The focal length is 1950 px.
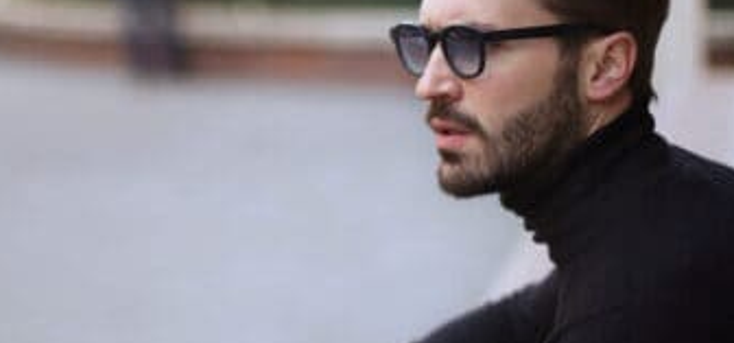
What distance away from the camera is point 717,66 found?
13715 millimetres

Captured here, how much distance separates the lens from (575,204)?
2.40m

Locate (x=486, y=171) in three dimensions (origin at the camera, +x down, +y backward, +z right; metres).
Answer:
(0.00, -2.51, 0.15)

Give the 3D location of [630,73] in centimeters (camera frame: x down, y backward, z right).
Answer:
(-12, -244, 33)

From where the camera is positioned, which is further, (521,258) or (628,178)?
(521,258)

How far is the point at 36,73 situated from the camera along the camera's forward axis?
1636 centimetres

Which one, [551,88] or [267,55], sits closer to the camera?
[551,88]

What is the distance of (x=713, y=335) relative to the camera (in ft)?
7.13

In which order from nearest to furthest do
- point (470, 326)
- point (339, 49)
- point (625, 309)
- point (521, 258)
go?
point (625, 309) < point (470, 326) < point (521, 258) < point (339, 49)

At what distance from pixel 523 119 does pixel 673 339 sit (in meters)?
0.44

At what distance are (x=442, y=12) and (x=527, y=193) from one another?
0.25 m

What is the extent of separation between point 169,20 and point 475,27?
13073 millimetres

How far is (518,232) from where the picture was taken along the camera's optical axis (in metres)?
8.30

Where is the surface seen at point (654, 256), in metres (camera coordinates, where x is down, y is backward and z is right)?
(0.10, -2.23, 0.32)

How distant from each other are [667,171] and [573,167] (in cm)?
12

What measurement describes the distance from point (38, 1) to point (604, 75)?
1644cm

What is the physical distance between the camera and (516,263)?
6237mm

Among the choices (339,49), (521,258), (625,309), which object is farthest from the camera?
(339,49)

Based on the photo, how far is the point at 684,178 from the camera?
2363 mm

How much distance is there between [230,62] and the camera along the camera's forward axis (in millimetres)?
15482

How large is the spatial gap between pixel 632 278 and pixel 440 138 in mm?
466

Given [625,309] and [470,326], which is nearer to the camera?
[625,309]

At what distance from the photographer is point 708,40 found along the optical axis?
13769mm
